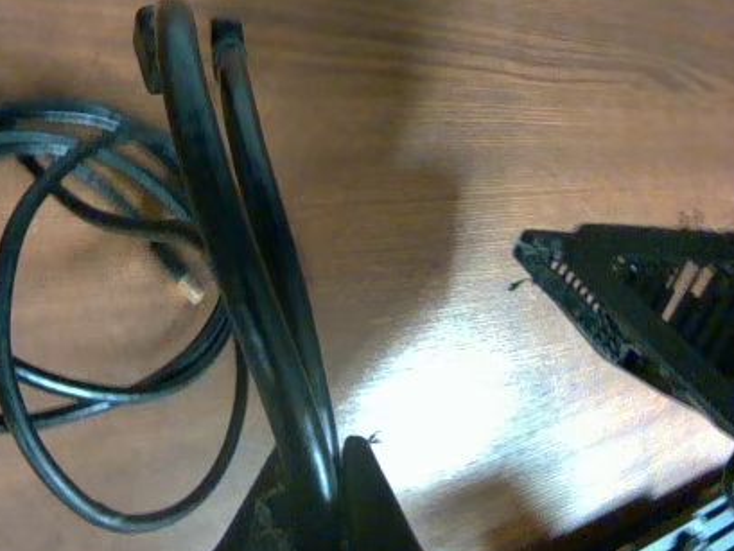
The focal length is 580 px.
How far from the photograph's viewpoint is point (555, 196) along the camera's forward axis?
0.390 m

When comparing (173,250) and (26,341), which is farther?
(173,250)

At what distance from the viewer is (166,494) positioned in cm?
26.4

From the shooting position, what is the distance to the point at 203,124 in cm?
6.9

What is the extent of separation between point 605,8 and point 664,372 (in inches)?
12.40

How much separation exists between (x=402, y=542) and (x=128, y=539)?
0.239 meters

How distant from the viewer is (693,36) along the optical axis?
0.467m

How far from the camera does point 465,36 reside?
345 millimetres

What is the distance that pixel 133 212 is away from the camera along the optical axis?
0.250 meters

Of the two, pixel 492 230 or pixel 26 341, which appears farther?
pixel 492 230

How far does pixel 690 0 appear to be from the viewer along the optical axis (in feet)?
1.518

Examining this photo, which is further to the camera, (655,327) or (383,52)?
(383,52)

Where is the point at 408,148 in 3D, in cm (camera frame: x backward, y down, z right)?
(-32.6, -7.1, 2.2)

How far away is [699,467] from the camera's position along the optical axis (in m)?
0.497

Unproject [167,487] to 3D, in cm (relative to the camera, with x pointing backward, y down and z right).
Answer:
(-26.4, 9.7, -9.2)

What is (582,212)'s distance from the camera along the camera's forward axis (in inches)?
15.92

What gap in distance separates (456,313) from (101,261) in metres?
0.199

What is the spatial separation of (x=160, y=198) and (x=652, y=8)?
393mm

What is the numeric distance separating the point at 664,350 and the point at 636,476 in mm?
311

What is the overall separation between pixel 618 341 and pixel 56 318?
10.09 inches

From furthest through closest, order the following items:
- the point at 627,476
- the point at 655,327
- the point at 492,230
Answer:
the point at 627,476
the point at 492,230
the point at 655,327

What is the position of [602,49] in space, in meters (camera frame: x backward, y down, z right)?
(-0.409, -0.158, 0.163)

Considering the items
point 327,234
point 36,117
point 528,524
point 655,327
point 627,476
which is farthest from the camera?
point 627,476
